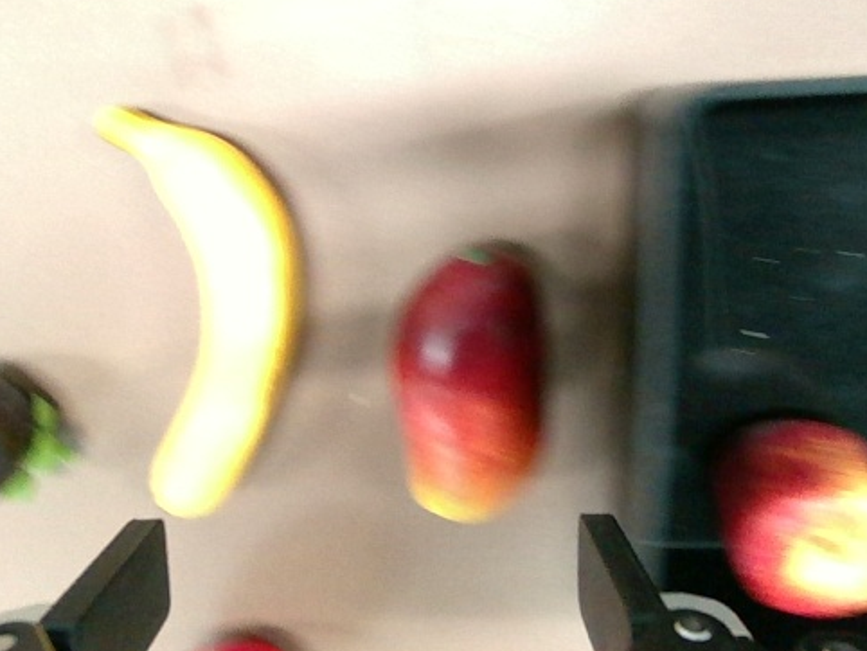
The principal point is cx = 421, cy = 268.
From the gripper camera's point of view, where exactly is the whole banana? Please answer with x, y, z in meters using the axes x right, y down, z forward.
Answer:
[-0.082, 0.017, 0.294]
